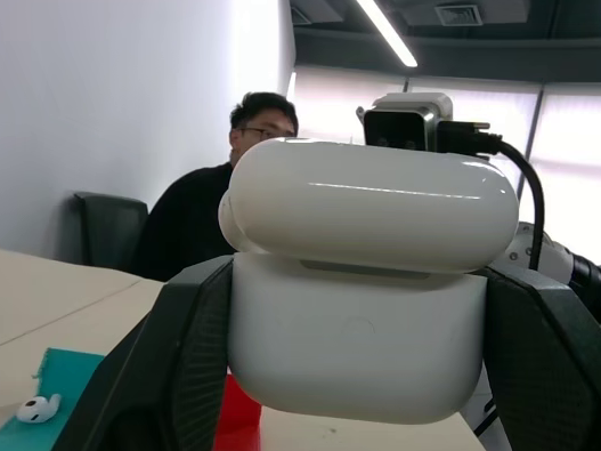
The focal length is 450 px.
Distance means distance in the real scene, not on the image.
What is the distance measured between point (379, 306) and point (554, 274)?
0.268 metres

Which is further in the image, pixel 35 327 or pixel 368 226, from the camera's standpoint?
pixel 35 327

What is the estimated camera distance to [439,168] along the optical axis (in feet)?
0.264

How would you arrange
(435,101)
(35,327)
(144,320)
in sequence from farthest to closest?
1. (35,327)
2. (435,101)
3. (144,320)

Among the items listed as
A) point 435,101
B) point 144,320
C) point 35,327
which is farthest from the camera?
point 35,327

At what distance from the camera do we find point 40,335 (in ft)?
1.465

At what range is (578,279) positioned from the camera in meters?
0.300

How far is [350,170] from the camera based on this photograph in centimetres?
8.0

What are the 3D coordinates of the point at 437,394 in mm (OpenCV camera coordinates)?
(26, 32, 81)

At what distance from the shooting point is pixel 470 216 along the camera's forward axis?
0.252 feet

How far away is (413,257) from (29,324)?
0.495 metres

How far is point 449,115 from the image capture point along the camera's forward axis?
0.242 m

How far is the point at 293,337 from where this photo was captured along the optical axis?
85 millimetres

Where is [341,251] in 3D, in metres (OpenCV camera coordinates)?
(0.008, 0.005, 0.082)

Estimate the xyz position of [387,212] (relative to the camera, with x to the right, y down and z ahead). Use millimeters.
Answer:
(15, -2, 78)

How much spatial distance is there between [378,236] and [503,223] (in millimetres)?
22

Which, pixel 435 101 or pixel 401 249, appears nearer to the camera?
pixel 401 249

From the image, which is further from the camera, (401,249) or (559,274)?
(559,274)

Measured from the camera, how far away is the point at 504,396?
0.077 m

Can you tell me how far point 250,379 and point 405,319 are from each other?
0.032 m

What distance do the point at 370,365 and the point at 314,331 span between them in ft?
0.040

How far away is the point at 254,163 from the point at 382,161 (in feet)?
0.076

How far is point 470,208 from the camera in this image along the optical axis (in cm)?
7.7
